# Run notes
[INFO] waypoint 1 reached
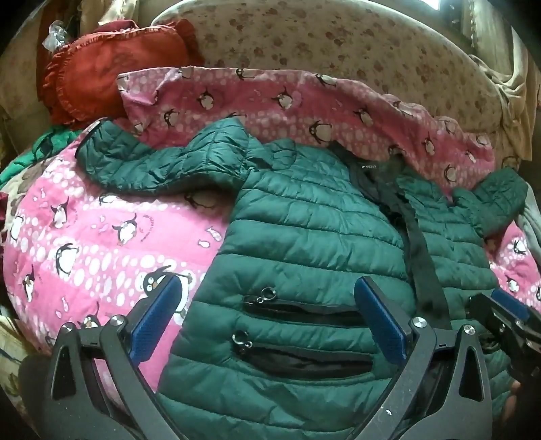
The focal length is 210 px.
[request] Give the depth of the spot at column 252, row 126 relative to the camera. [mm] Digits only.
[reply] 418
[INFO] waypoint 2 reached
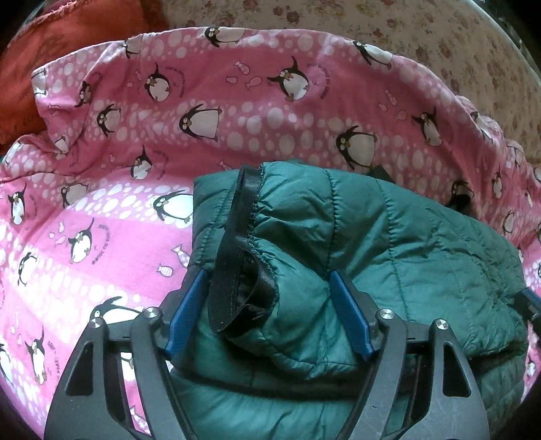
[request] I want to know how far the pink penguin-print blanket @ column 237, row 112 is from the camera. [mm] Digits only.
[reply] 216
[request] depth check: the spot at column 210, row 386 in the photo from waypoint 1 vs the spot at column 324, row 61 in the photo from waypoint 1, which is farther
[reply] spot at column 324, row 61 in the photo from waypoint 1
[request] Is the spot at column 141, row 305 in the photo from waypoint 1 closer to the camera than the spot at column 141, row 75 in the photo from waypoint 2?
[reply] yes
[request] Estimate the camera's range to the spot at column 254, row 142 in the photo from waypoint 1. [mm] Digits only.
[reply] 303
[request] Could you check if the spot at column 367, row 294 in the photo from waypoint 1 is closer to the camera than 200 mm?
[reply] yes
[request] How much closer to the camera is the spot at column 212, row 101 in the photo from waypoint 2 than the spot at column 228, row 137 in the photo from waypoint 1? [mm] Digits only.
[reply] 70
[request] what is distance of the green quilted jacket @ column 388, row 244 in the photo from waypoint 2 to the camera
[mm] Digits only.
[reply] 117
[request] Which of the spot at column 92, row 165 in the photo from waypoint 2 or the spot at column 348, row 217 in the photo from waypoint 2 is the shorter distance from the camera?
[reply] spot at column 348, row 217 in the photo from waypoint 2
